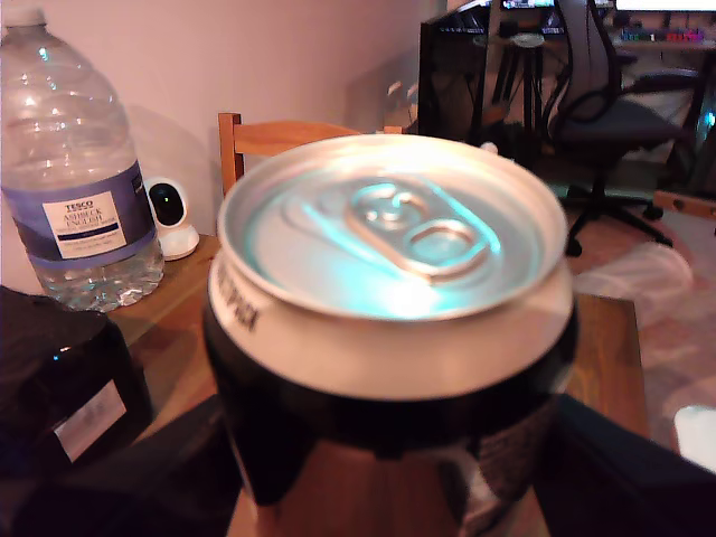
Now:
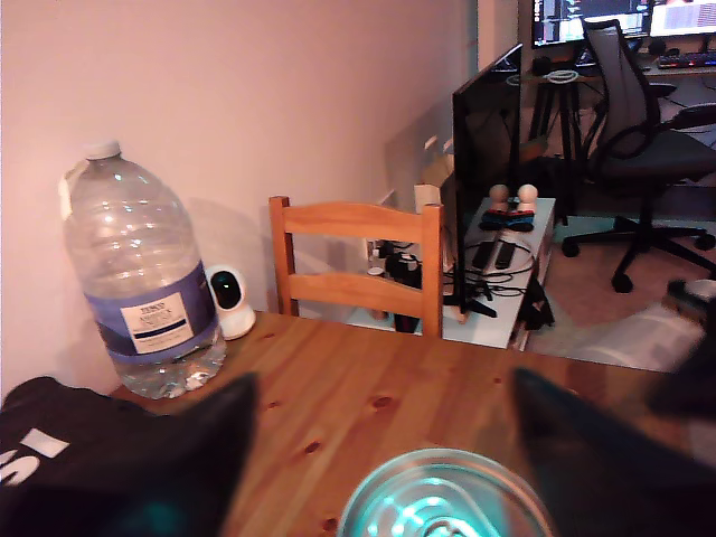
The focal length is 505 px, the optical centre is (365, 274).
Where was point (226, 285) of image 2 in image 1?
[166, 199]
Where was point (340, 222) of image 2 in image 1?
[296, 143]
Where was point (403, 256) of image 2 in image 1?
hidden
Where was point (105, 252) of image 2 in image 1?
[25, 135]
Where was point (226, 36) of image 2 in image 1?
out of view
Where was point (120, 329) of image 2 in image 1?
[41, 229]
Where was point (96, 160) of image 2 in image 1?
[16, 27]
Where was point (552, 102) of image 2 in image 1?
[516, 68]
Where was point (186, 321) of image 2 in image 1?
[118, 226]
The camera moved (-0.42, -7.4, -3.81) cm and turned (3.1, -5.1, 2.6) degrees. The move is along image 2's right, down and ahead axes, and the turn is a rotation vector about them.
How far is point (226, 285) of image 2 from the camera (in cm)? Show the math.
In image 1: (166, 199)
Lens distortion: small
Corrected for the turn = (166, 199) rotated by (-3.1, 5.1, -2.6) degrees = (215, 236)
Disparity in y = 236 - 285 = -49 px
Pixels from centre = 236 - 274 = -38 px
Depth = (focal length × move down - pixels from centre × move ahead) / disparity = (505 × (-7.4) - (-38) × (-3.81)) / (-49) = (-3737 - 144.78) / (-49) = -3881.78 / (-49) = 79.2 cm
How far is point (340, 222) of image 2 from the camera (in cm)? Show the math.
In image 1: (296, 143)
Lens distortion: small
Corrected for the turn = (296, 143) rotated by (-3.1, 5.1, -2.6) degrees = (337, 175)
Disparity in y = 175 - 222 = -47 px
Pixels from centre = 175 - 274 = -99 px
Depth = (focal length × move down - pixels from centre × move ahead) / disparity = (505 × (-7.4) - (-99) × (-3.81)) / (-47) = (-3737 - 377.19) / (-47) = -4114.19 / (-47) = 87.5 cm
